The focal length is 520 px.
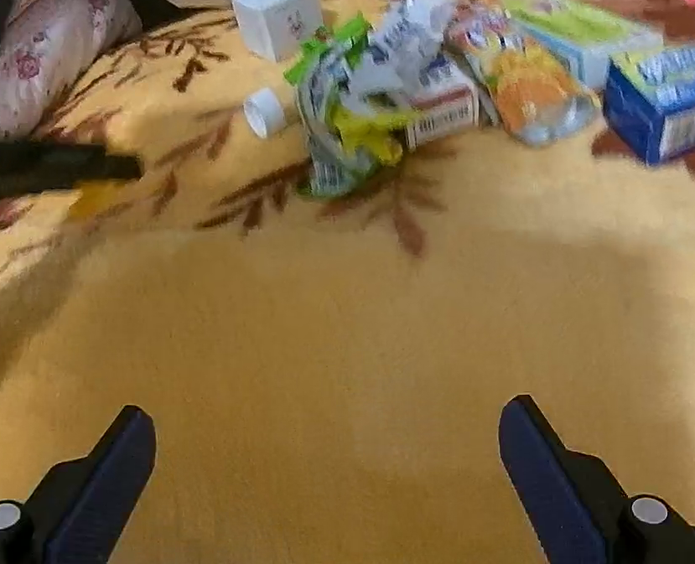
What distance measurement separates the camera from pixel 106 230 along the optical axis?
1.044 feet

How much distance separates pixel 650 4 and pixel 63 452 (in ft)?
1.939

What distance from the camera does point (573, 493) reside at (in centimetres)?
7.8

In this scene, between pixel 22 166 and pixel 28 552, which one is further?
pixel 22 166

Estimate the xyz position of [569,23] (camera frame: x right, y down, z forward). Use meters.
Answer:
(0.168, -0.192, 0.325)

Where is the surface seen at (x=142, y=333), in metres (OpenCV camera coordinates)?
(-0.094, 0.024, 0.222)

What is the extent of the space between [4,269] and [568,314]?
1.102 ft

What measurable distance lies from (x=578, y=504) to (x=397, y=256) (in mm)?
163

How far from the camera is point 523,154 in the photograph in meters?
0.290

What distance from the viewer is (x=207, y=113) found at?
1.274 feet

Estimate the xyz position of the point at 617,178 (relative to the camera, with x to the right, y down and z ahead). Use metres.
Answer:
(0.153, -0.058, 0.260)

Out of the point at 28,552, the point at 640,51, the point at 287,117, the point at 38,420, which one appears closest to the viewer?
the point at 28,552

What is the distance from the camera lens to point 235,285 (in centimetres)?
23.4

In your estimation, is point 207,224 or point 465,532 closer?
point 465,532

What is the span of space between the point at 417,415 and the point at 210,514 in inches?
3.10

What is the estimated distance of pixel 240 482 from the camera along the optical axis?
16.4 centimetres

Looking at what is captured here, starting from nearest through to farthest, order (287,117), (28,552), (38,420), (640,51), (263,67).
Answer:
(28,552) → (38,420) → (640,51) → (287,117) → (263,67)

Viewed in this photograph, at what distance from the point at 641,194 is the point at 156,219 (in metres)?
0.297

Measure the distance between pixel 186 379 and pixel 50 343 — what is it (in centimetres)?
9.1

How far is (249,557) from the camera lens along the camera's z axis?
150mm

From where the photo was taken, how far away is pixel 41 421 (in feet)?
0.648

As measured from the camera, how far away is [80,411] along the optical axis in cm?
19.7

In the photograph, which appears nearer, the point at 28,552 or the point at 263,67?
the point at 28,552
